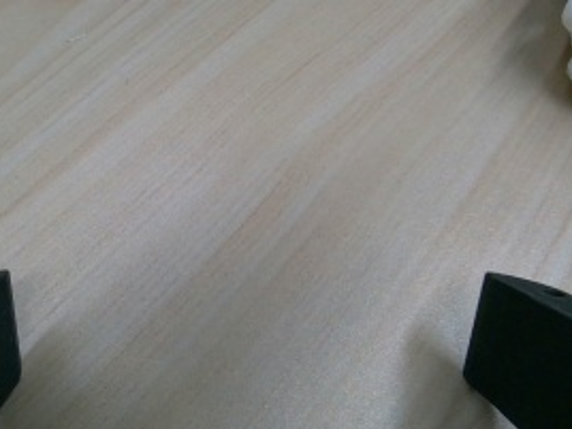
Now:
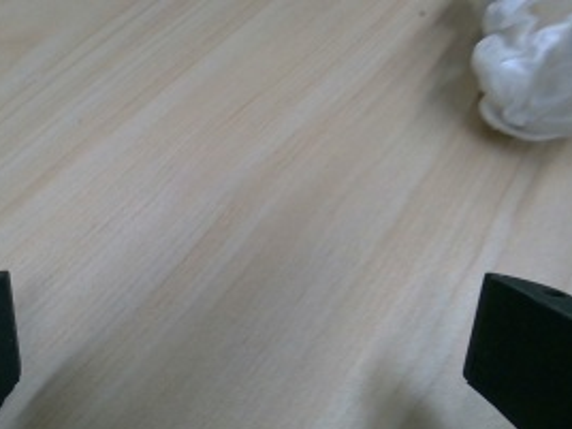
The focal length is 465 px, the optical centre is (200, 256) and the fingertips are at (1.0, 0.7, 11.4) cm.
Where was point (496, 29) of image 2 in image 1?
out of view
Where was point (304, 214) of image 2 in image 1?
[368, 183]
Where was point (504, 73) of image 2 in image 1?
out of view
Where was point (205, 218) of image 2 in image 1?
[262, 186]
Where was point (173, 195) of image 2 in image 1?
[227, 160]
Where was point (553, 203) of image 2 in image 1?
out of view
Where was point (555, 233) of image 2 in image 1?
out of view
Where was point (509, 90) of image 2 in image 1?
out of view
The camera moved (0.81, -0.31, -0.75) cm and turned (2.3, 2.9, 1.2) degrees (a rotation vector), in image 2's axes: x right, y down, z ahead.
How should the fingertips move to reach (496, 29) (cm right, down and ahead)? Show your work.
Match in image 1: out of view, so can't triangulate
Depth by eye ≈ 13.5 cm
Right of the camera ≈ 8.7 cm
Down from the camera ≈ -6.7 cm
Offset = (right, down, depth) − fingertips = (8.7, -6.7, 13.5) − (1.0, 0.7, 11.4) = (7.7, -7.4, 2.1) cm
If I closed now, would that point be between the fingertips? no
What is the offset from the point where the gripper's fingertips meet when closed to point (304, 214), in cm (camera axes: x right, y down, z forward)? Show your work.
Match in image 1: (368, 183)
Lens distortion: small
With the camera's turn undone = (368, 183) rotated by (-2.3, -2.9, -1.2) degrees = (340, 200)
Shift in x = 340 − 304 = 36 px
Pixels from centre = 340 − 200 = 140 px
Depth = (focal length × move right − pixels from centre × move ahead) ÷ shift = (465 × 0.81 − 140 × (-0.75)) ÷ 36 = (376.65 − (-105)) ÷ 36 = 481.65 ÷ 36 = 13.4 cm
Right of the camera = (x − centre x) × depth ÷ focal length = (304 − 200) × 13.4 ÷ 465 = 3.0 cm
Down from the camera = (y − centre y) × depth ÷ focal length = (214 − 256) × 13.4 ÷ 465 = -1.2 cm
Offset = (right, down, depth) − fingertips = (3.0, -1.2, 13.4) − (1.0, 0.7, 11.4) = (2.0, -1.9, 2.0) cm
If I closed now, would that point be between the fingertips? no
